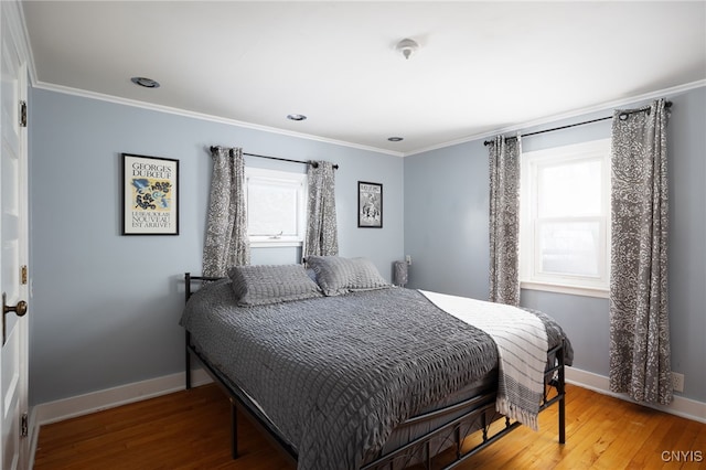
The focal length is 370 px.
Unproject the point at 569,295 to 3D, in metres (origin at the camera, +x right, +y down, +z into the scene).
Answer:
(1.95, 0.54, 3.36)

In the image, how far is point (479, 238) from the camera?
4.02 meters

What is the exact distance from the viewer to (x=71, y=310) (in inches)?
109

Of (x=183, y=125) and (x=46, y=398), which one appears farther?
(x=183, y=125)

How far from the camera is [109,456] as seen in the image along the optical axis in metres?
2.26

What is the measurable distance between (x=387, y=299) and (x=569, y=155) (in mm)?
2119

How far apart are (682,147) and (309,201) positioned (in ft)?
10.3

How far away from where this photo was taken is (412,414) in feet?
5.15

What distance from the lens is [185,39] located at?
2.06m

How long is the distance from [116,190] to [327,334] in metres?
2.14

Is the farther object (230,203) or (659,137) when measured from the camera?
(230,203)

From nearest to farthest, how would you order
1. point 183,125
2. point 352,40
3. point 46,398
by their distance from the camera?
point 352,40
point 46,398
point 183,125

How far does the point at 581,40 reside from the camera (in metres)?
2.08

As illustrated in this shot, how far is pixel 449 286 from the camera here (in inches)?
170

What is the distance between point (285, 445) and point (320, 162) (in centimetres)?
291

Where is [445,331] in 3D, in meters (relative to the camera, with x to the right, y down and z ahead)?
(0.50, 0.53, 2.05)

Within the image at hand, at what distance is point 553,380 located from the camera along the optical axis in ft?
8.09

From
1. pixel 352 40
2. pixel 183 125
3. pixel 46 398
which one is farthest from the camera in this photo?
pixel 183 125

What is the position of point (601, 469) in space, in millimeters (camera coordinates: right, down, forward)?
(1408, 1327, 2115)

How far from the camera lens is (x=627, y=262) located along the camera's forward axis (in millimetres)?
2920

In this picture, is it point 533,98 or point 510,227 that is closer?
point 533,98

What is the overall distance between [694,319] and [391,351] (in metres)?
2.47

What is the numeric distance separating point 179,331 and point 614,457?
327 cm
